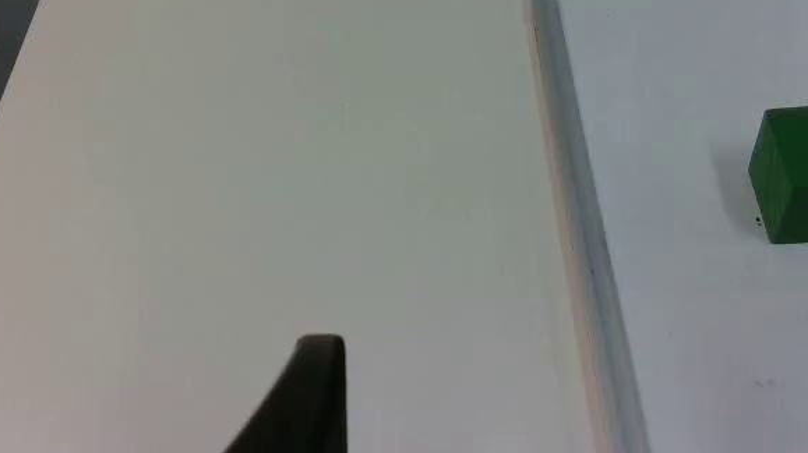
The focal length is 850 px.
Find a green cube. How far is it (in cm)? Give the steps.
Position in the image: (777, 166)
Endpoints: (778, 109), (778, 243)
Span in pixels = 243 - 109 = 134 px
Real span: about 6.6 cm
Distance = focal length * real span / span in pixels = 850 * 6.6 / 134 = 41.9 cm
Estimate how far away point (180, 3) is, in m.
0.627
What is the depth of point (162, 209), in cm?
49.9
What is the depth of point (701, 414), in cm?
38.4
